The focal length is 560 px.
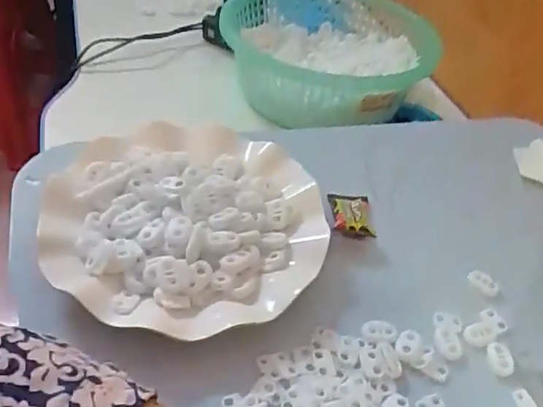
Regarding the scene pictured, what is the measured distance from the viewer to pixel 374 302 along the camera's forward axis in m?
0.369

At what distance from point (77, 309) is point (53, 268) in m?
0.031

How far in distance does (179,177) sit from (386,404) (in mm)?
198

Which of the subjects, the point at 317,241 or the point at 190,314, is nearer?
the point at 190,314

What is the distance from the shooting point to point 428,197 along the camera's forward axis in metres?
0.460

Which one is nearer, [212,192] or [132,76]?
[212,192]

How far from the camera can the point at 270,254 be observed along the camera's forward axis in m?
0.366

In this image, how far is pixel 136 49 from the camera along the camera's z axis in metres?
0.732

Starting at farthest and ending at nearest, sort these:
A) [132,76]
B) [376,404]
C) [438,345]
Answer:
1. [132,76]
2. [438,345]
3. [376,404]

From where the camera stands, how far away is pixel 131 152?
1.361 ft

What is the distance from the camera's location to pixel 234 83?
73.0 cm

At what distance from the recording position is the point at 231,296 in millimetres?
338

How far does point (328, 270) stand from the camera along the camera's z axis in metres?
0.369

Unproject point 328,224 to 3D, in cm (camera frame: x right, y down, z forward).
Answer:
(4.0, 1.5, 39.0)

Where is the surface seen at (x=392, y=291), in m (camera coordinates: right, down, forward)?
(0.082, 0.060, 0.380)

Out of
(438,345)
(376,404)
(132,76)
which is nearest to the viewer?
(376,404)

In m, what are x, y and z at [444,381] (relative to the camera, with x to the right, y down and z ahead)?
(0.104, 0.107, 0.334)

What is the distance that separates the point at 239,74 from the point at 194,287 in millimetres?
429

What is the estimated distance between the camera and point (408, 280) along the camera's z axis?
15.33 inches

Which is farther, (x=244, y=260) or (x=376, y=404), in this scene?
(x=244, y=260)

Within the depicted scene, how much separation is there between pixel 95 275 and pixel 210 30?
1.621ft

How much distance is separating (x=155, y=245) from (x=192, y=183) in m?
0.058
